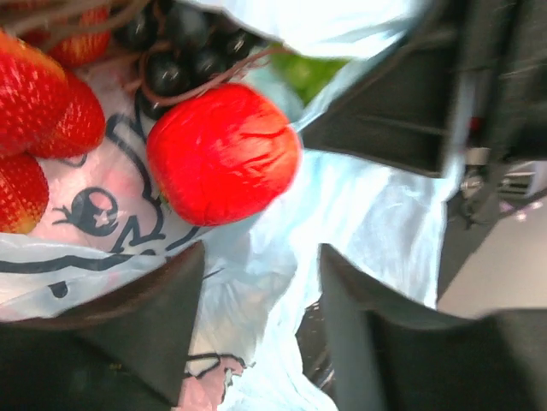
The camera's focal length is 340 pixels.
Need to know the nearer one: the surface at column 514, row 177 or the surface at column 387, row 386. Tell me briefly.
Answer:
Pretty sure it's the surface at column 387, row 386.
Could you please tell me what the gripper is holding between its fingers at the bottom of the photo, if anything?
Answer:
The gripper doesn't appear to be holding anything, as its fingers are apart.
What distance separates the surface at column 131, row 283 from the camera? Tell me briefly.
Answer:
Around 9.7 centimeters.
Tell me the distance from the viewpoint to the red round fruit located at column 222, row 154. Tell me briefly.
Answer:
Its depth is about 14.1 centimeters.
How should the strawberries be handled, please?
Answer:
Grip them gently with light pressure, as they are soft and bruise easily.
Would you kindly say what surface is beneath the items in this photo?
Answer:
Thin, pale plastic with cartoon-like printing
